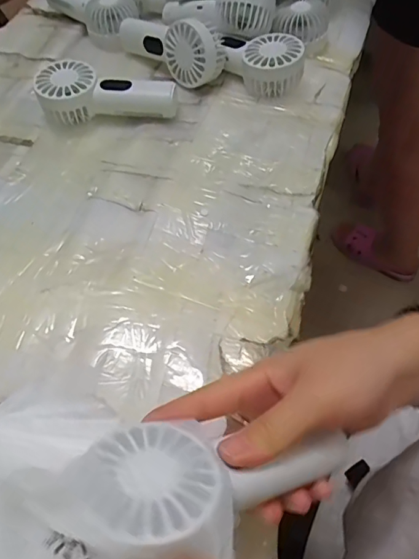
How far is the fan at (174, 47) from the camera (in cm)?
47.7
